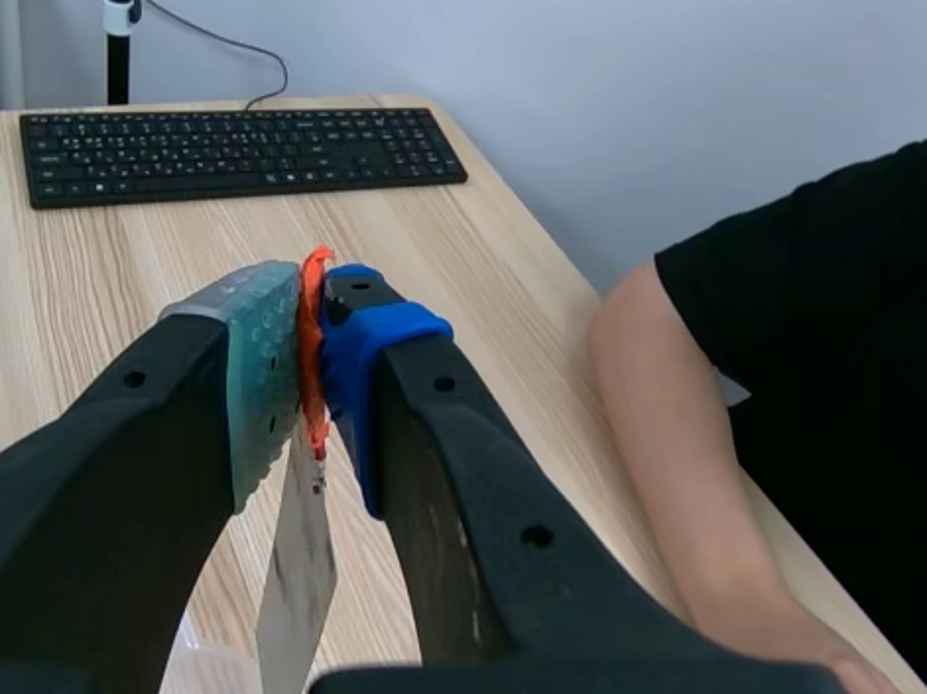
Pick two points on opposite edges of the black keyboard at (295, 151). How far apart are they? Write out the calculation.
Physical size ≈ 40.2 cm
Endpoints: (26, 162), (446, 145)
Apparent size = sqrt((446 - 26)^2 + (162 - 145)^2) = 420 px
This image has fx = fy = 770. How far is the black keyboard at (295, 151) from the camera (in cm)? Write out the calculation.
Distance = focal length * physical size / apparent size = 770 * 40.2 / 420 = 73.7 cm
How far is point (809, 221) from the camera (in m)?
0.55
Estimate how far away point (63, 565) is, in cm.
6.8
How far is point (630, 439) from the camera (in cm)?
56.3
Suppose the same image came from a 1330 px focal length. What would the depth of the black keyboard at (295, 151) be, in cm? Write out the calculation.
Distance = focal length * physical size / apparent size = 1330 * 40.2 / 420 = 127.3 cm
